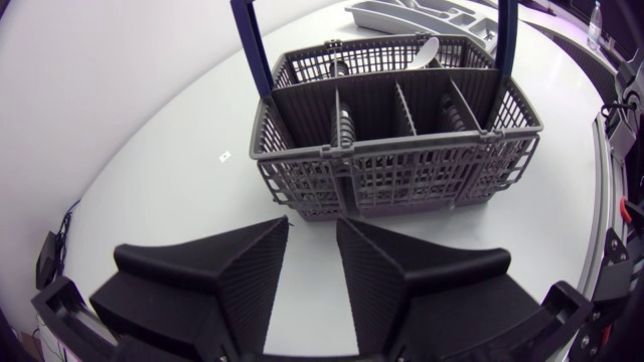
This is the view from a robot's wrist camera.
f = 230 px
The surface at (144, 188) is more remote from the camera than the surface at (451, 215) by 14.9 cm.
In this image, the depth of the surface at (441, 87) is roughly 17.4 cm.
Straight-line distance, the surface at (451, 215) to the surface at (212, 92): 51.5 cm.
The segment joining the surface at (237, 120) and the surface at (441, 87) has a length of 32.0 cm.
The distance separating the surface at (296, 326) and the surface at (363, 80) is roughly 23.0 cm.
